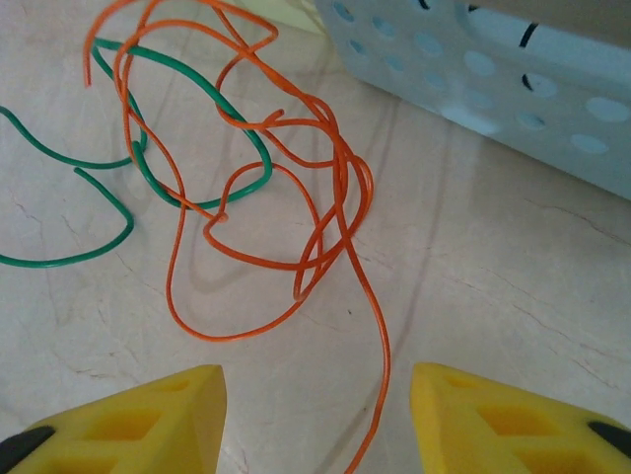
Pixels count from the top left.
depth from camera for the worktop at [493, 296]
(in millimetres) About 113 millimetres
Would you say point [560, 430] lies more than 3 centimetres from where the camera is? Yep
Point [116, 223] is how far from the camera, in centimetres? About 18.0 centimetres
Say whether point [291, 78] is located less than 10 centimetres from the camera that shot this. Nope
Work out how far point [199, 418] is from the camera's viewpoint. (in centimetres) About 7.7 centimetres
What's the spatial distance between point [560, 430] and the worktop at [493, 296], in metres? About 0.055 metres
